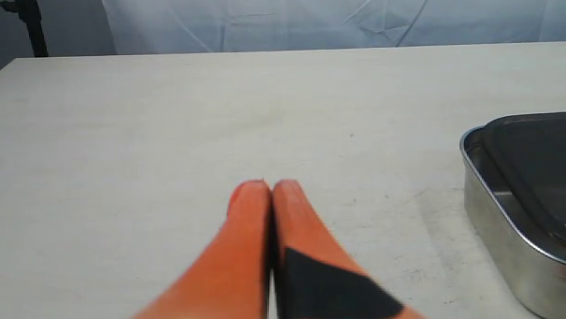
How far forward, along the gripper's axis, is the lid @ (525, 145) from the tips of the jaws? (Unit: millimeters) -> Along the gripper's pointing direction, the lid @ (525, 145) lies ahead of the fingertips by 217 millimeters.
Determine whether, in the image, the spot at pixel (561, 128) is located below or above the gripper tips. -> In the image, the spot at pixel (561, 128) is above the gripper tips.
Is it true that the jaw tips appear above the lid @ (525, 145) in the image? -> No.
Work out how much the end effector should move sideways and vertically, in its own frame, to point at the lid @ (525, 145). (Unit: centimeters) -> To center the lid @ (525, 145) on the tool axis, the gripper moves 19.6 centimeters to the right and 8.9 centimeters down.
